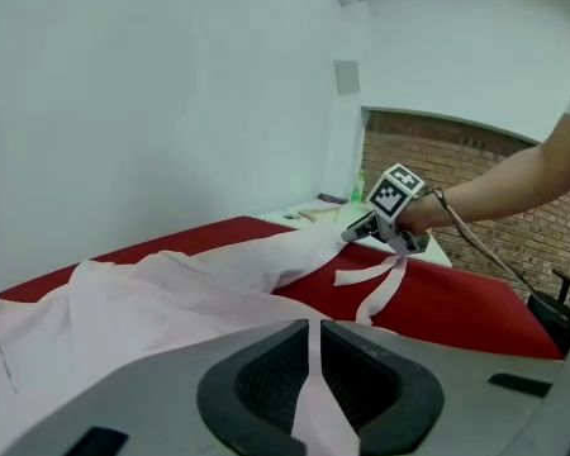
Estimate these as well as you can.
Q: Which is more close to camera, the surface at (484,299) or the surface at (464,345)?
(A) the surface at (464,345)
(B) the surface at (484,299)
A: A
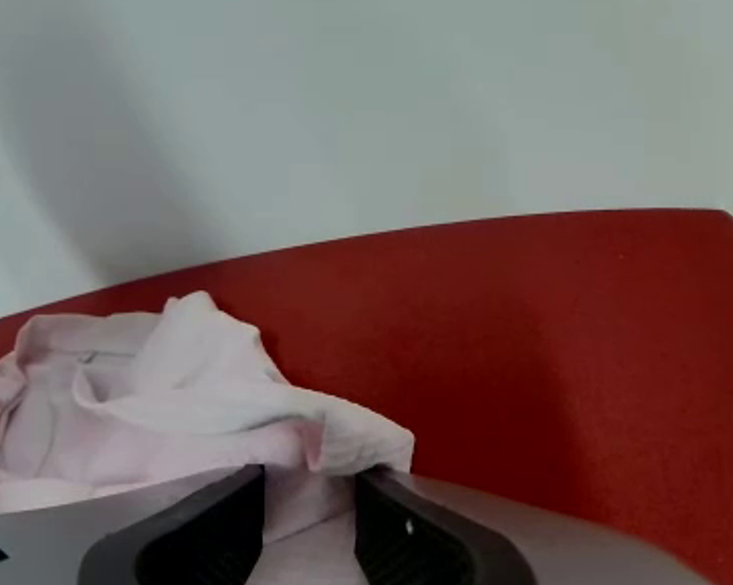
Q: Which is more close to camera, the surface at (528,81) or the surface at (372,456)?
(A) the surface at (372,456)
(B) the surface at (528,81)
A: A
